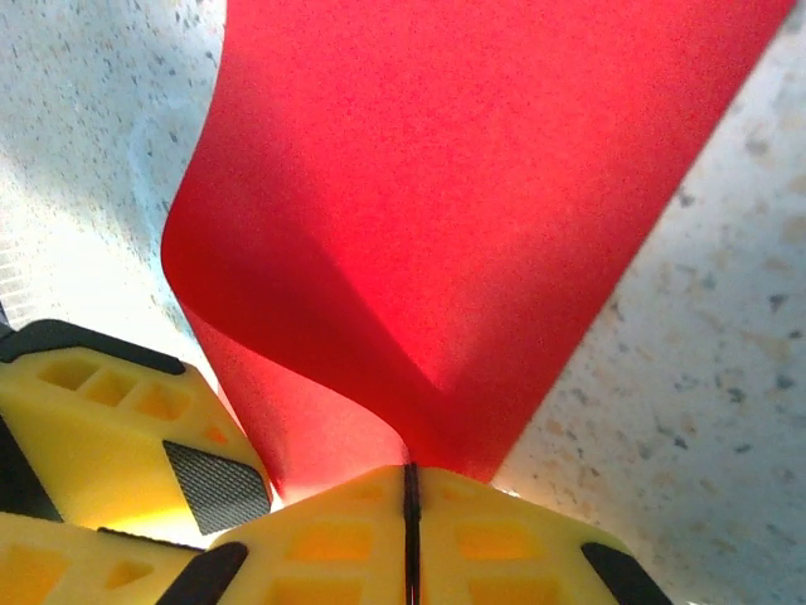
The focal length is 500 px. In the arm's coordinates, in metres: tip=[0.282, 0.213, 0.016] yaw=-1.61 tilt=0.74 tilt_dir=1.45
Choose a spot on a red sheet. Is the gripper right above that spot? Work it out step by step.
Red sheet: pixel (466, 190)
Where the gripper would land: (437, 470)
Offset right in the image: about 0.003 m
Offset up in the image: about 0.055 m
Image right, in the arm's axes = (cos(yaw), sin(yaw)) = (cos(-1.61), sin(-1.61)) = (-0.039, -0.999)
Image up, in the arm's axes = (-sin(yaw), cos(yaw)) = (0.999, -0.039)
Move = offset right * image right + offset up * image up = 0.003 * (-0.039, -0.999) + 0.055 * (0.999, -0.039) = (0.055, -0.005) m
Goal = tip + move = (0.282, 0.213) + (0.055, -0.005) = (0.337, 0.208) m
Length of the move = sqrt(0.055^2 + (-0.005)^2) = 0.055 m
Lined up (within 0.02 m)? 0.055 >= 0.02, so no
